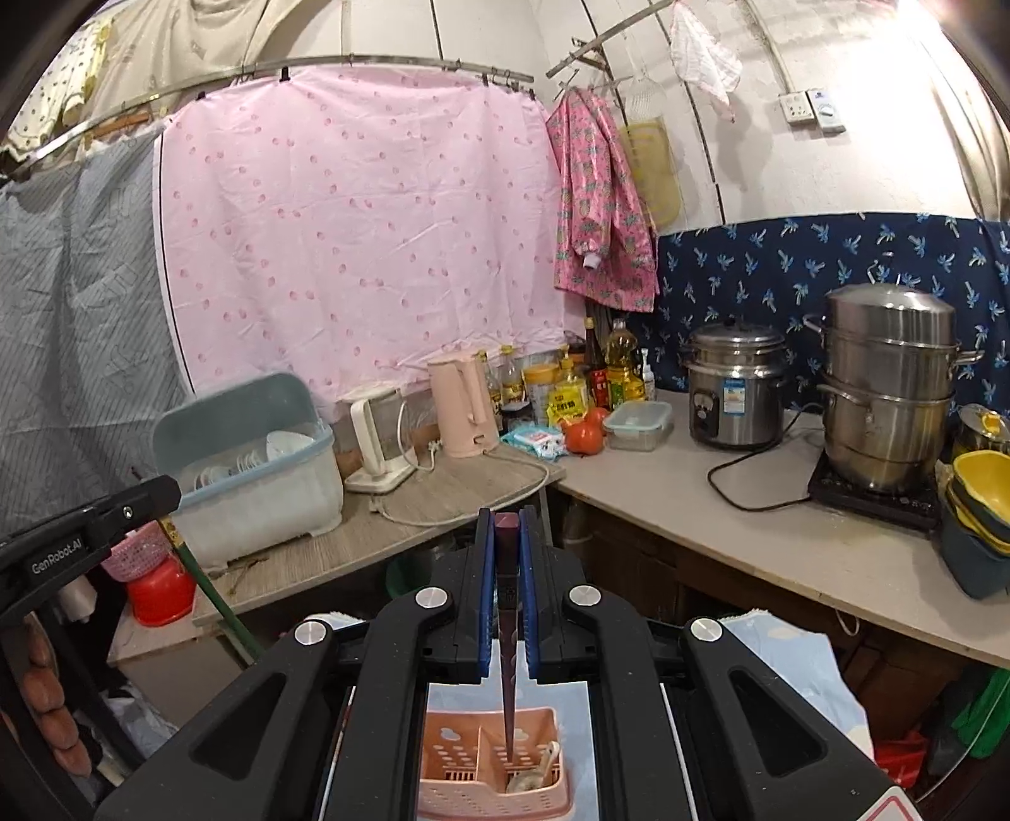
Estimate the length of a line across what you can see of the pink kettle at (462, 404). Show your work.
Real size: about 14.0 cm
Opposite edges: (436, 410), (490, 398)
Size in the image = sqrt((490 - 436)^2 + (410 - 398)^2) = 55 px
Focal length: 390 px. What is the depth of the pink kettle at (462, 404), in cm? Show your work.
Distance from the camera = focal length * real size / size in the image = 390 * 14.0 / 55 = 99.3 cm
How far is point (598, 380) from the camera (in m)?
1.123
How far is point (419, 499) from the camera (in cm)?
79.8
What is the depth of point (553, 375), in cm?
107.4
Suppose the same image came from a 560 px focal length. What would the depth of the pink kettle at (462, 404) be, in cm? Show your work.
Distance from the camera = focal length * real size / size in the image = 560 * 14.0 / 55 = 142.5 cm
